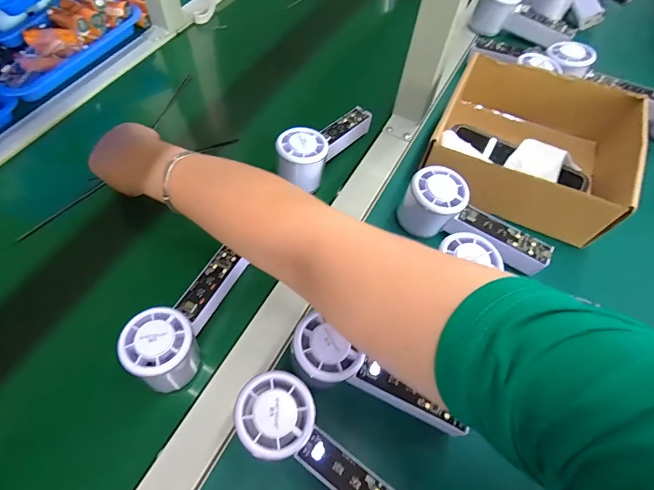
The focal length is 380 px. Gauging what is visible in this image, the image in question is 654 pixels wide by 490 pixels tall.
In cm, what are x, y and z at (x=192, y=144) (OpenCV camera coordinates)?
(-28.4, -21.1, 76.4)

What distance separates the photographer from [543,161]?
0.462 m

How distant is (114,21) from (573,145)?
70.3 cm

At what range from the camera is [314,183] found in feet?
1.472

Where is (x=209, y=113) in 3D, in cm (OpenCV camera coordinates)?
(-23.9, -26.6, 73.9)

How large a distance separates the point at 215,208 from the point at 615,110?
1.566ft

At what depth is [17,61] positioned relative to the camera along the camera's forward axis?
52.1cm

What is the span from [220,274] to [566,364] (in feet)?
0.925

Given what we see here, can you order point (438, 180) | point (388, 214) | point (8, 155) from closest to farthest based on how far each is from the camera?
1. point (438, 180)
2. point (388, 214)
3. point (8, 155)

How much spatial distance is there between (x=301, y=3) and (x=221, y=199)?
609mm

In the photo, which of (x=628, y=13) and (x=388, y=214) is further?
(x=628, y=13)

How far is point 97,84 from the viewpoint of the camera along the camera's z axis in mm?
588

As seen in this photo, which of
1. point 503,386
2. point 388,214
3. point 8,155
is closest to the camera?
point 503,386

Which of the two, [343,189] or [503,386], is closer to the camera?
[503,386]

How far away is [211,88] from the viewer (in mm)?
715

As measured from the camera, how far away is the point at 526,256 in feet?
1.286

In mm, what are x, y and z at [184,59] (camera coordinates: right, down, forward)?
(-267, -346, 678)

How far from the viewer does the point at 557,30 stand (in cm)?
62.6

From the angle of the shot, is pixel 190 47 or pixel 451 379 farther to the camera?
pixel 190 47

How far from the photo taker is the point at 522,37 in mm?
648

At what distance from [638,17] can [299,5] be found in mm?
590

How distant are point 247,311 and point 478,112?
413 millimetres

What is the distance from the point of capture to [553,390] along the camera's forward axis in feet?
0.528
